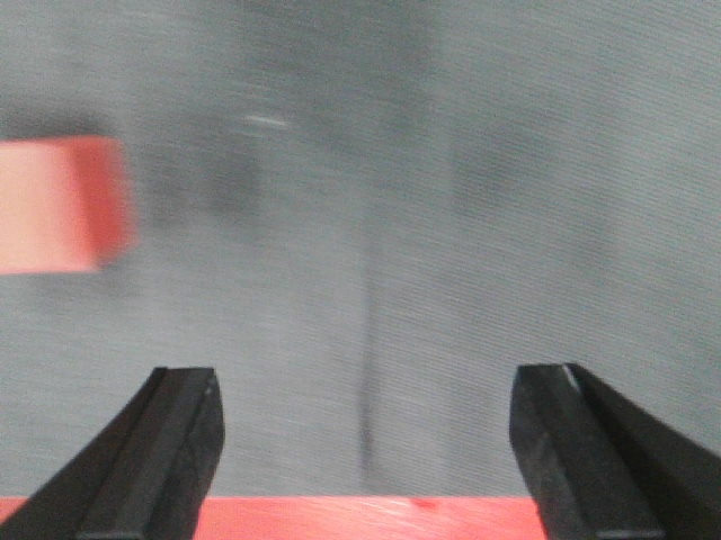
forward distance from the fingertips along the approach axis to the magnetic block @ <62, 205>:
1.6 in.
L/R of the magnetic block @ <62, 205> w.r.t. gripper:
Left.
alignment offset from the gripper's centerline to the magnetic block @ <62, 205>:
Left by 3.1 in and up by 1.2 in.
